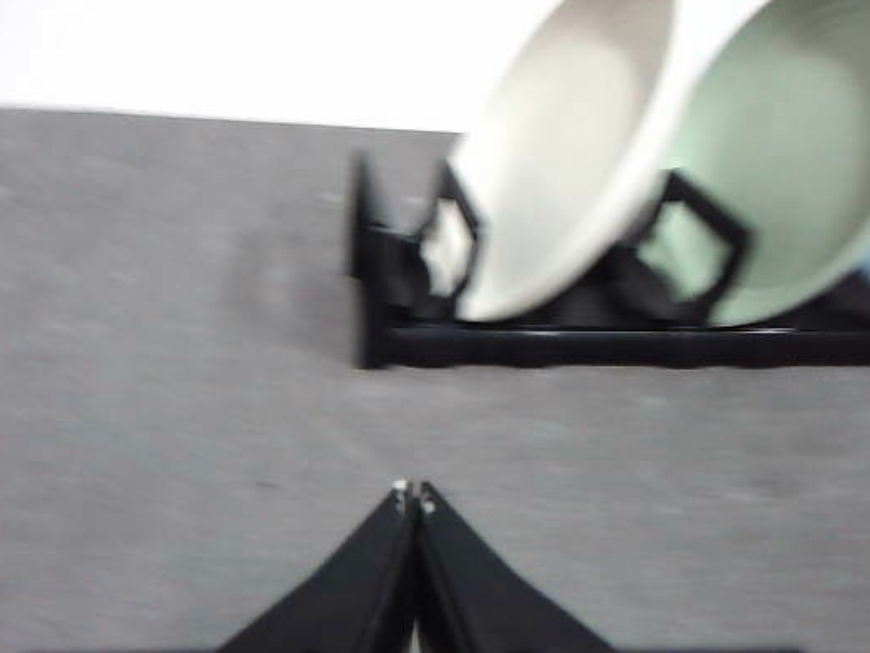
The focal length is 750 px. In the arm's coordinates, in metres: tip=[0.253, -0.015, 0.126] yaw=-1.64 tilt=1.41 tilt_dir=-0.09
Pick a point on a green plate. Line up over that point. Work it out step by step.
Green plate: at (807, 156)
Spot straight below the gripper: below the picture
Offset right in the picture ≈ 0.221 m
Offset up in the picture ≈ 0.317 m
Picture right, in the arm's axes = (cos(yaw), sin(yaw)) = (cos(-1.64), sin(-1.64)) = (-0.069, -0.998)
Picture up, in the arm's axes = (-sin(yaw), cos(yaw)) = (0.998, -0.069)
Move = offset right × picture right + offset up × picture up = 0.221 × (-0.069, -0.998) + 0.317 × (0.998, -0.069) = (0.301, -0.242) m
Target = tip + move = (0.253, -0.015) + (0.301, -0.242) = (0.554, -0.257) m
Distance to move = √(0.301² + (-0.242)²) = 0.386 m
Lined up to begin with (within 0.02 m)? 0.386 ≥ 0.02, so no
